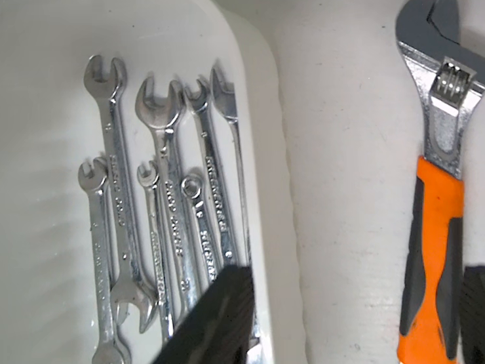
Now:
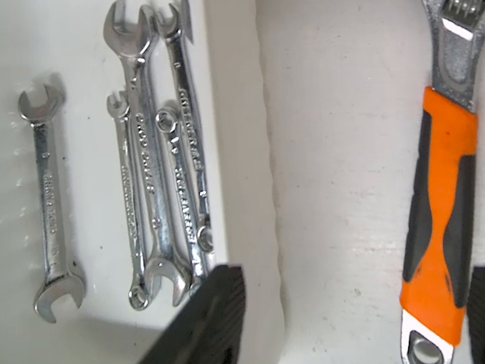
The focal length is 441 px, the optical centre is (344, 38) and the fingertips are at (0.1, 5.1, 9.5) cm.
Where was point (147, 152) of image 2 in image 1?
[175, 217]
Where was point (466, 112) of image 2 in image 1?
[454, 179]
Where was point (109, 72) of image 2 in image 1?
[139, 143]
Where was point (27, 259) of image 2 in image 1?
[69, 324]
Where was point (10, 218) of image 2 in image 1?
[53, 284]
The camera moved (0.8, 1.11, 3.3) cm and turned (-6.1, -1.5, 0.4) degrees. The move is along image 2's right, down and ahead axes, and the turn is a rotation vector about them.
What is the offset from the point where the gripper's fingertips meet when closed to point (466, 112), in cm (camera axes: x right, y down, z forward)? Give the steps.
Match in image 1: (454, 179)
Lens distortion: small, but non-square pixels can throw off triangulation
Depth: about 18.2 cm
Right of the camera: about 5.0 cm
Down from the camera: about 2.8 cm
Offset = (right, down, depth) - fingertips = (5.0, 2.8, 18.2) - (0.1, 5.1, 9.5) = (4.9, -2.3, 8.7) cm
If I closed now, would that point be between the fingertips? no
